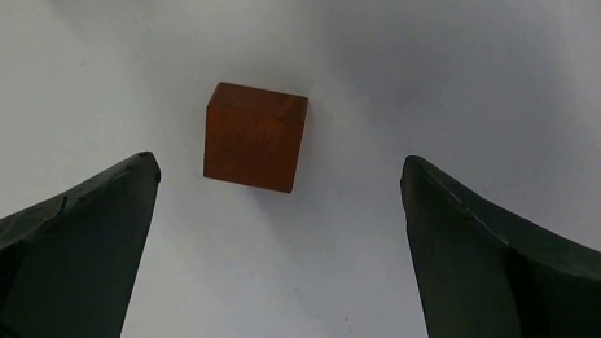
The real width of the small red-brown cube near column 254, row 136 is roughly 30 millimeters.
